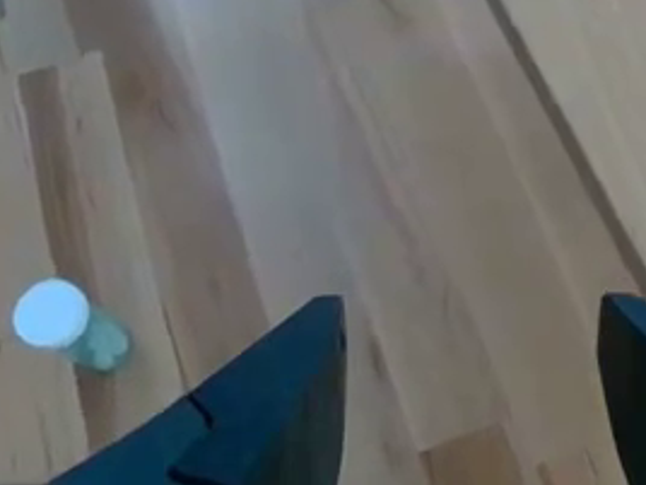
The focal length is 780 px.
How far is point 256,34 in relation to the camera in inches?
16.42

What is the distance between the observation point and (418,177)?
38.1 cm

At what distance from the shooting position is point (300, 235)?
1.237 ft

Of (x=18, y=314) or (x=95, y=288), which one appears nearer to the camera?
(x=18, y=314)

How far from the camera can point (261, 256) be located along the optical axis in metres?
0.375

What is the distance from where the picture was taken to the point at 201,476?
0.062 metres

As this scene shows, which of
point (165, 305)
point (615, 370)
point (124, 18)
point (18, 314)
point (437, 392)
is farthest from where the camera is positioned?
point (124, 18)

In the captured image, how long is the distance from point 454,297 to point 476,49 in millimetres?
136

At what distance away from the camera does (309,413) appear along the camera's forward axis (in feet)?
0.270

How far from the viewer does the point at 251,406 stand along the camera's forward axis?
0.074 meters

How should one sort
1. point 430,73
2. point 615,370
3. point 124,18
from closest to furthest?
1. point 615,370
2. point 430,73
3. point 124,18

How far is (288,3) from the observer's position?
42.3 centimetres

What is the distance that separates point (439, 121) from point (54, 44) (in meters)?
0.209

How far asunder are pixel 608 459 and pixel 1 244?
29.5cm

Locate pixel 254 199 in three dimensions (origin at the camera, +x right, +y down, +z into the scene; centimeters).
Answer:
(-3.2, -2.1, 38.5)

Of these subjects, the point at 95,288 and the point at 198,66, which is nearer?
the point at 95,288

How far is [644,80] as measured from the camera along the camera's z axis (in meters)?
0.223

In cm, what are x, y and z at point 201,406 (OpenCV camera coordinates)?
(-1.1, 1.5, 7.5)

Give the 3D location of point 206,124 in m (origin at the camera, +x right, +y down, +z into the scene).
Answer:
(-0.058, -0.060, 0.402)

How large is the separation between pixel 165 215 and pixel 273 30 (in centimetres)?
11.6

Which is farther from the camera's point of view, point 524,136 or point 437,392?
point 524,136

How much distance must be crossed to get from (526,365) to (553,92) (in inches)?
6.26
